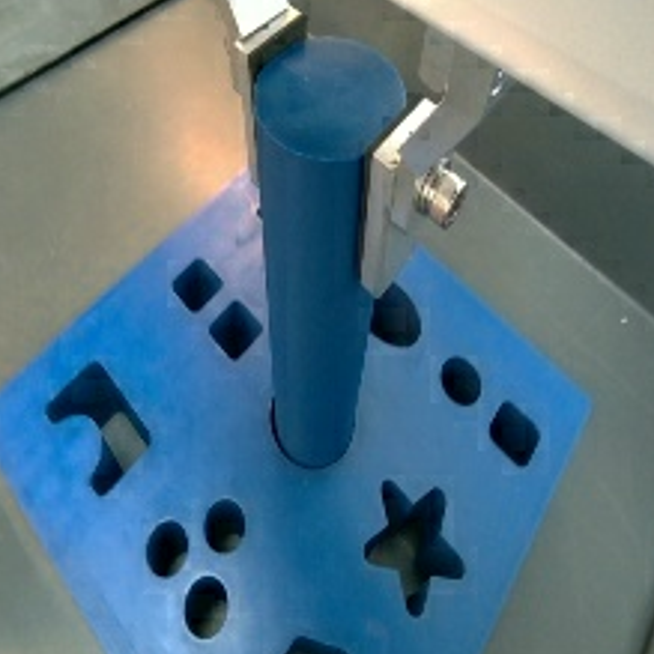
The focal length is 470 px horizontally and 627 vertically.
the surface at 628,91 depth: 67 mm
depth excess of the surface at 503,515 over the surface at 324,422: 40 mm
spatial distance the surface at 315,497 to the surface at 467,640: 78 mm
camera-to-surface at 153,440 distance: 220 mm
